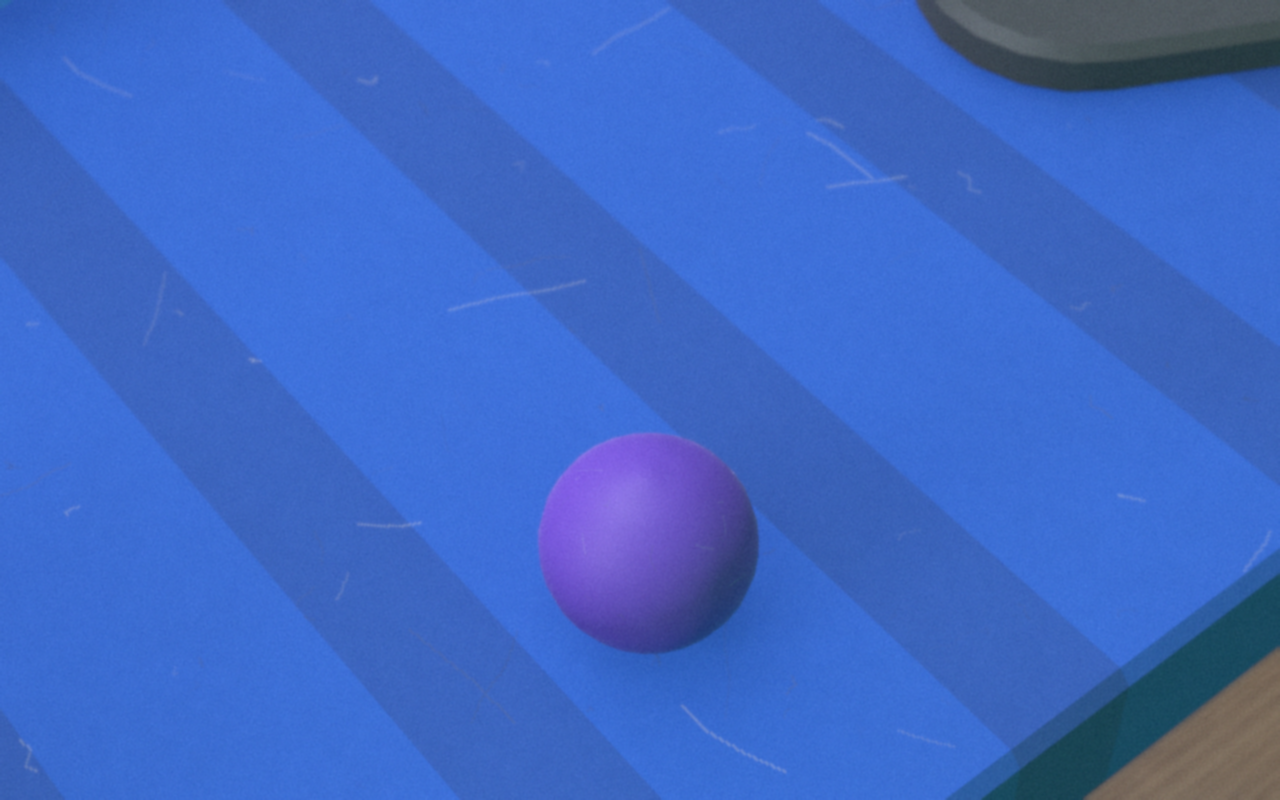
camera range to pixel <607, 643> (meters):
0.279
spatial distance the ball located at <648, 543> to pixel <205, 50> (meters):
0.144
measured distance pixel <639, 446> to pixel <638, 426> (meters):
0.037
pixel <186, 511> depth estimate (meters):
0.306
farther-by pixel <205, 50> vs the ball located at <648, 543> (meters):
0.100
